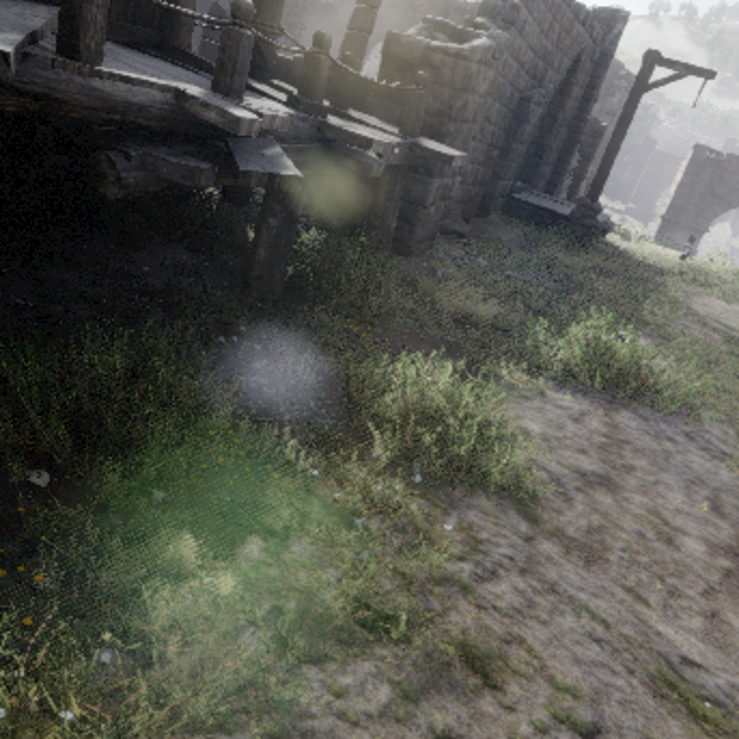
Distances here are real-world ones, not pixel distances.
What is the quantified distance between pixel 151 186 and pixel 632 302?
28.2ft

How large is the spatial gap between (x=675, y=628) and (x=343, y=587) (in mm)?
1992

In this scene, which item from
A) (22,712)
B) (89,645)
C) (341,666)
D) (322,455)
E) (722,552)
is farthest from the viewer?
(722,552)

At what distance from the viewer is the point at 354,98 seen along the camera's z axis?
10.6m

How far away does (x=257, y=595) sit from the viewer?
3419 millimetres

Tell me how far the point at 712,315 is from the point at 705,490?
8.43m

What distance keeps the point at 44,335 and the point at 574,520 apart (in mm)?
3855

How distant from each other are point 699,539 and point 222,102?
458 cm

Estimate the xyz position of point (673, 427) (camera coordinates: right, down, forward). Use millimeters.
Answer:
(2876, 489, 7076)

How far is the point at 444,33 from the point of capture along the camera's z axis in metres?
10.6

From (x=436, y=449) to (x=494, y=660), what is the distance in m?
1.62

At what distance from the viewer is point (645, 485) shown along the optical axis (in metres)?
5.74

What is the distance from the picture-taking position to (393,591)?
369 centimetres

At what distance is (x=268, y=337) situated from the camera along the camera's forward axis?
6191 millimetres

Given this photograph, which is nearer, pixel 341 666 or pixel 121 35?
pixel 341 666

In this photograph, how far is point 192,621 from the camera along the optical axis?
3.18m

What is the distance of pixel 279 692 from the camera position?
294cm

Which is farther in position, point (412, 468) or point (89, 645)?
point (412, 468)

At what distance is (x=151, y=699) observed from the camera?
279 cm

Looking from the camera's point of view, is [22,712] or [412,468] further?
[412,468]

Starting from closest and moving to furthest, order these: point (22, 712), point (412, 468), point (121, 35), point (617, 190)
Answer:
point (22, 712), point (412, 468), point (121, 35), point (617, 190)

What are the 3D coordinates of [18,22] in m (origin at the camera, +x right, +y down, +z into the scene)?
(-2.24, -2.21, 3.94)

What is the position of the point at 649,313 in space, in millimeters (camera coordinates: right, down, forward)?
(4575, -1022, 11859)
